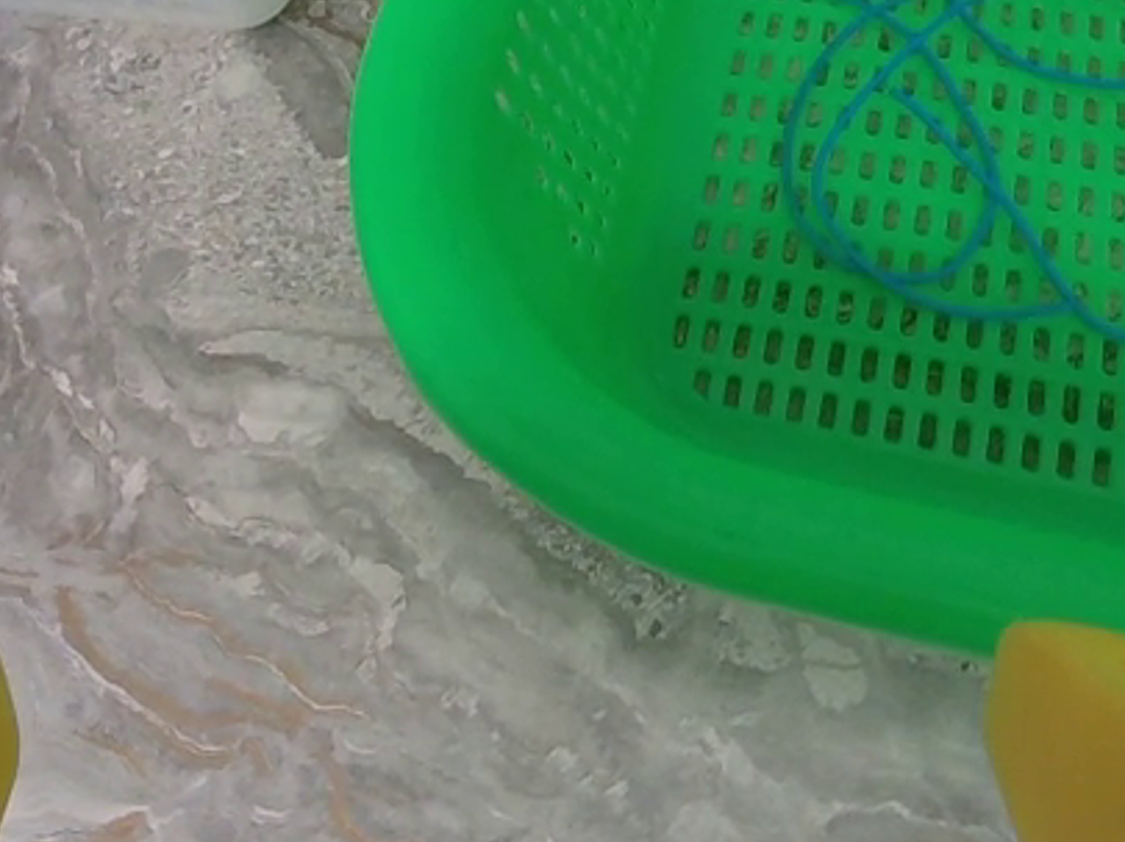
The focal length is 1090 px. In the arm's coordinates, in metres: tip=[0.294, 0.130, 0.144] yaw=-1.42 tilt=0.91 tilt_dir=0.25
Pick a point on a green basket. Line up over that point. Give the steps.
Green basket: at (604, 293)
Where the gripper would land: (585, 754)
Error right in the picture: about 0.009 m
Error up in the picture: about 0.089 m
Picture right, in the arm's axes = (cos(yaw), sin(yaw)) = (cos(-1.42), sin(-1.42)) = (0.150, -0.989)
Picture up, in the arm's axes = (-sin(yaw), cos(yaw)) = (0.989, 0.150)
Move = error right * picture right + error up * picture up = 0.009 * (0.150, -0.989) + 0.089 * (0.989, 0.150) = (0.089, 0.004) m
New position = tip + move = (0.294, 0.130) + (0.089, 0.004) = (0.383, 0.134) m
Length of the move = sqrt(0.089^2 + 0.004^2) = 0.089 m
Lined up to begin with (within 0.02 m)? 0.089 >= 0.02, so no
